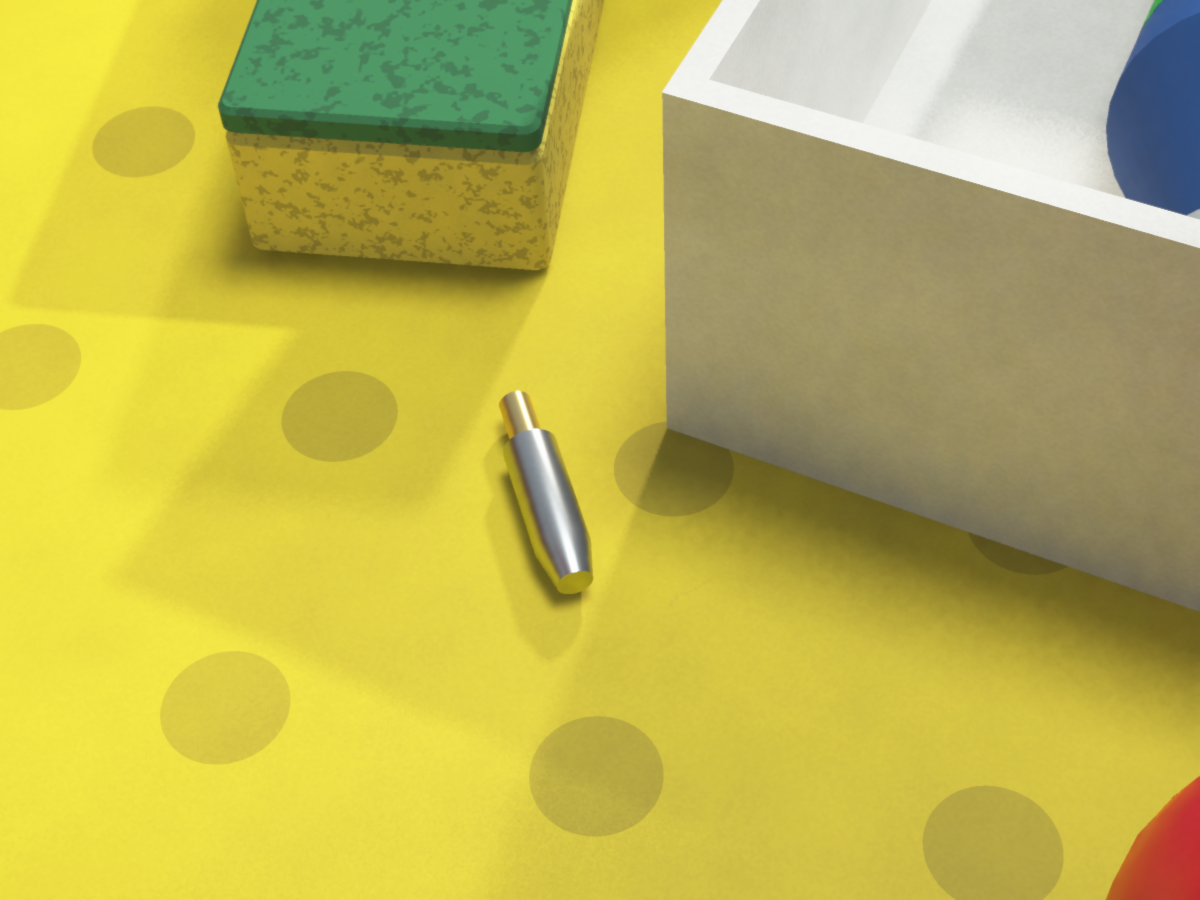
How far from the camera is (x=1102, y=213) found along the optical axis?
248 millimetres

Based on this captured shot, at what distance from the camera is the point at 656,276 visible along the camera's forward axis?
0.35 meters

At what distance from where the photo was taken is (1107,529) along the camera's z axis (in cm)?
29.4

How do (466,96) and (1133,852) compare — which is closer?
(1133,852)

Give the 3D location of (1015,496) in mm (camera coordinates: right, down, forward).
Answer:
(65, 7, 297)

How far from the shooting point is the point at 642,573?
12.09 inches

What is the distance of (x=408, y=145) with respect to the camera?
1.074 feet

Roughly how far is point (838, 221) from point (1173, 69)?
0.07 metres

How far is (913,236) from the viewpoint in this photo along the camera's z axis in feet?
0.87

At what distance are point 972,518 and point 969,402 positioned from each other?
0.03 metres

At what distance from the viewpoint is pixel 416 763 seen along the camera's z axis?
0.29 metres

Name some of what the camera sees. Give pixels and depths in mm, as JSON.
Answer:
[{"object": "plug", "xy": [546, 497], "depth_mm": 306}]

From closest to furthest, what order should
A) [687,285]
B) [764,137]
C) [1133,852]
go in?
[1133,852] < [764,137] < [687,285]

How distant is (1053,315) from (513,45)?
11.6 cm

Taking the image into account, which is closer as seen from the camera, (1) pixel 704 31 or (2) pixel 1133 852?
(2) pixel 1133 852

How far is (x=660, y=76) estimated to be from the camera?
380 millimetres

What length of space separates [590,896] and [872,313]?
0.09 m

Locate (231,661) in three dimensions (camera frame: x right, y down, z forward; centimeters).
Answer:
(-5.8, 3.3, 30.0)
